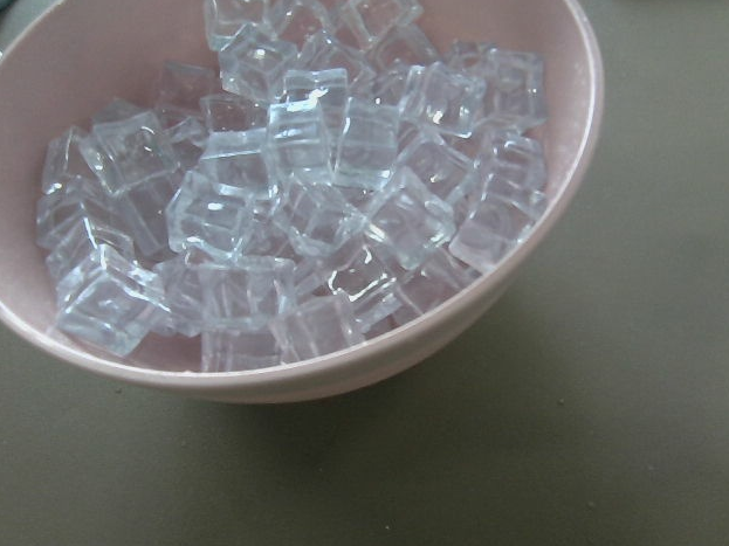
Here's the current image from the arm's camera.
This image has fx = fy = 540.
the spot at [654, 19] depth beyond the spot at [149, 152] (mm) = 84
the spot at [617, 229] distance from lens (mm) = 234
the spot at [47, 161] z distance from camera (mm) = 202
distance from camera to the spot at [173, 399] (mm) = 217
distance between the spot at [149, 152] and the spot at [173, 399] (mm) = 97
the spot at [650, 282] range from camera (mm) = 221
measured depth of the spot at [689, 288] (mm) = 218
